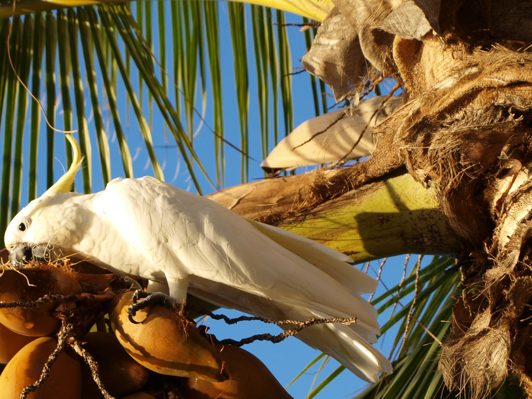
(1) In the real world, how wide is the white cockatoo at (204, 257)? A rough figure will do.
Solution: 0.14 meters
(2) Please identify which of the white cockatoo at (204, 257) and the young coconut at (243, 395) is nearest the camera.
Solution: The young coconut
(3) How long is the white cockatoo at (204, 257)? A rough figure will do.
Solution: 0.48 meters
